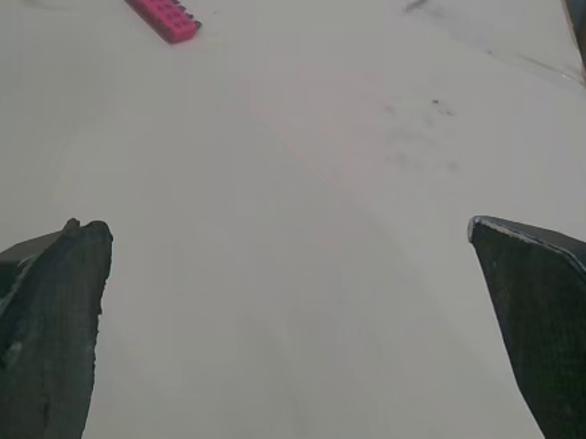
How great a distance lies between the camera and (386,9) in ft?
1.295

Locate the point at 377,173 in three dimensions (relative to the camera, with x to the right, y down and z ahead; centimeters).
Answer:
(4.3, -2.4, 27.7)

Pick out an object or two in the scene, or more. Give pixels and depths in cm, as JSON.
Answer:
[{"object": "bit holder", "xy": [161, 9], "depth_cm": 29.1}]

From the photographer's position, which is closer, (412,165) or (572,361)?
(572,361)

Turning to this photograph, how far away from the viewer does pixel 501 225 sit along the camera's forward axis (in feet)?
0.313

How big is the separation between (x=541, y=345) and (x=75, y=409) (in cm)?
7.0

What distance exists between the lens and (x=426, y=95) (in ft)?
1.124

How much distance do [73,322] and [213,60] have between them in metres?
0.236

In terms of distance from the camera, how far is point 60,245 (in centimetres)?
7.7

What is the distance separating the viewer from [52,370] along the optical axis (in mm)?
70

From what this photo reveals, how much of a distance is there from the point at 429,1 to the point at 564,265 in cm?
40.5

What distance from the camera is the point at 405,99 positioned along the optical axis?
33.0 centimetres

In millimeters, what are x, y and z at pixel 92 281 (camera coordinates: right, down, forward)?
(-35, 11, 91)

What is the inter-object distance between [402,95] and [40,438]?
0.997 ft

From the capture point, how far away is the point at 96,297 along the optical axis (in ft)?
0.307

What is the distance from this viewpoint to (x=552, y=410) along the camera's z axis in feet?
0.266
